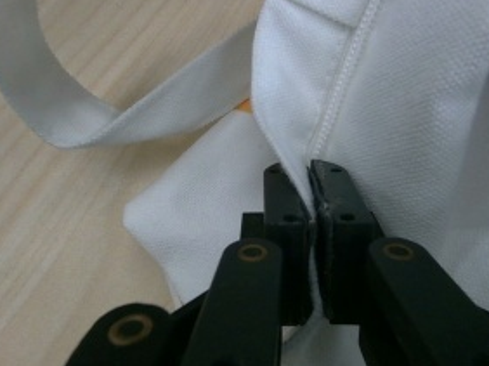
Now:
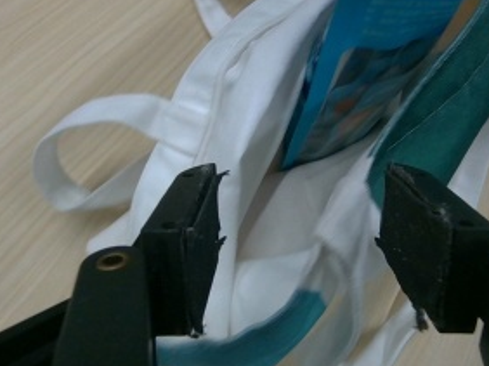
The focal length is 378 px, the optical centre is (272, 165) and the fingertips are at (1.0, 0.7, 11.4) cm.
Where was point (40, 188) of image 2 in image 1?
[14, 108]
